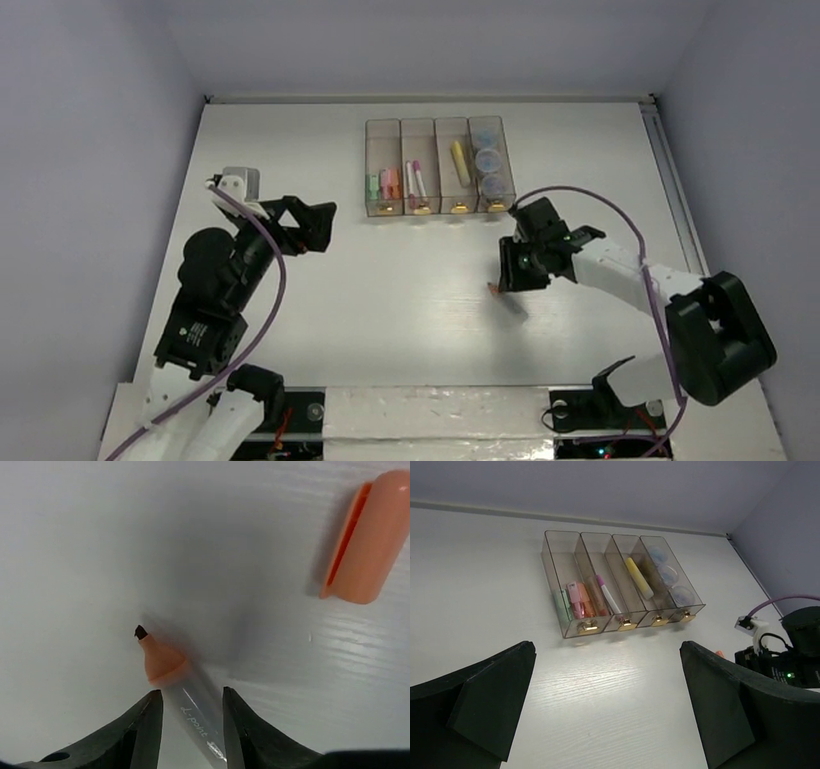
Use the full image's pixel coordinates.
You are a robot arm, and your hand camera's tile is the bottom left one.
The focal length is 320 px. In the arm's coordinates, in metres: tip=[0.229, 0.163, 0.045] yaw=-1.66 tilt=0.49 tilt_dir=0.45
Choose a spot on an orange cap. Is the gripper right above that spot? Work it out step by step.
Orange cap: at (374, 532)
Where the gripper would land: (198, 684)
Gap right in the image ≈ 0.063 m
Gap up in the image ≈ 0.073 m
Image right, in the arm's axes = (cos(yaw), sin(yaw)) = (cos(-1.66), sin(-1.66)) = (-0.089, -0.996)
Image up, in the arm's axes = (-sin(yaw), cos(yaw)) = (0.996, -0.089)
Move = gap right × image right + gap up × image up = 0.063 × (-0.089, -0.996) + 0.073 × (0.996, -0.089) = (0.067, -0.069) m
Target = tip + move = (0.229, 0.163) + (0.067, -0.069) = (0.296, 0.094) m
Length of the move = √(0.067² + (-0.069)²) = 0.096 m
Lined up (within 0.02 m)? 0.096 ≥ 0.02, so no
